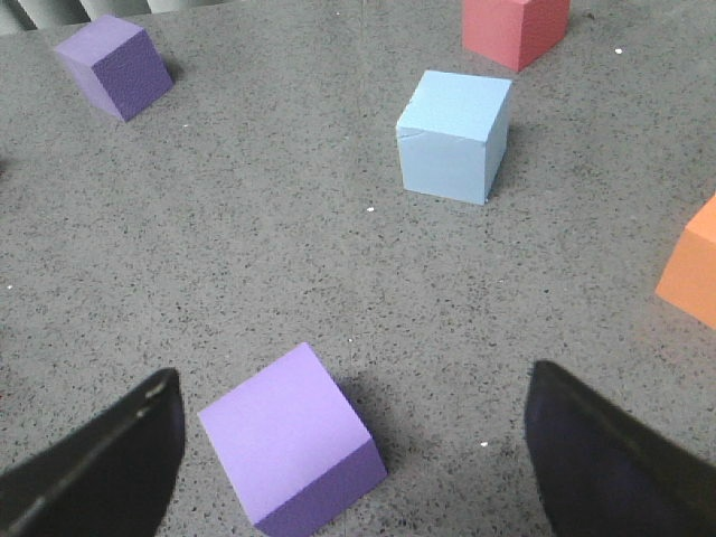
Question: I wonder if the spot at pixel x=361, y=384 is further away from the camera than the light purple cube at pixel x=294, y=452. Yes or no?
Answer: Yes

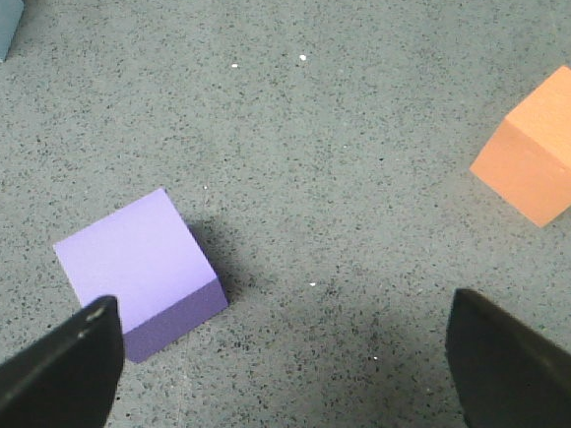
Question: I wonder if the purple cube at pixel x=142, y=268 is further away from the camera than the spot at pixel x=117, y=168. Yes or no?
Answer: No

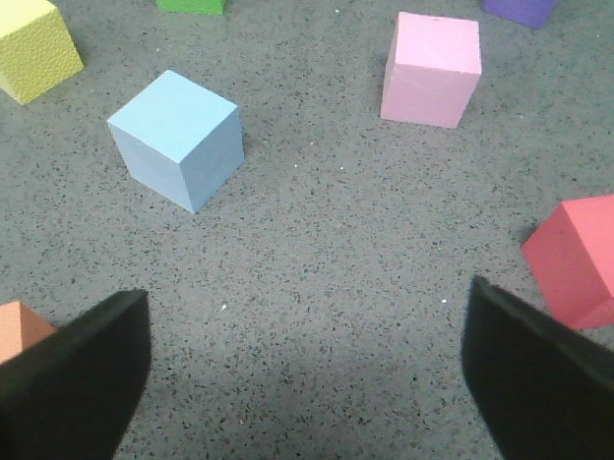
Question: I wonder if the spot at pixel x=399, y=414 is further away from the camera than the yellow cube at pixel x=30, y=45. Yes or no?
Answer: No

